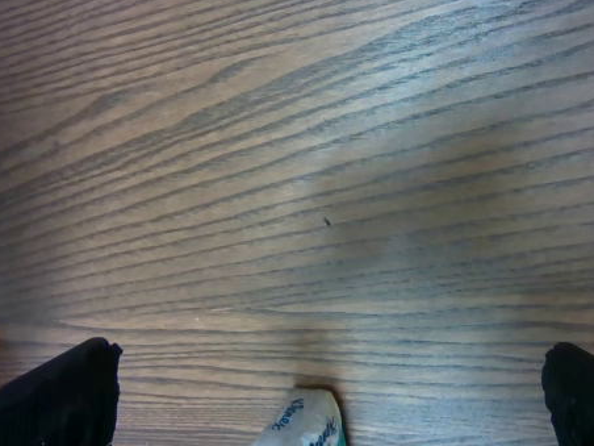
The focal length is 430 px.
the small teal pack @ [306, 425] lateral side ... Left.
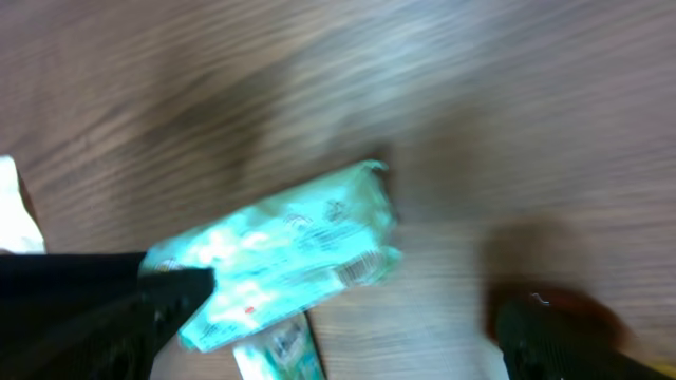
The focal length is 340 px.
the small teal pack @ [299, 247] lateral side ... Left.
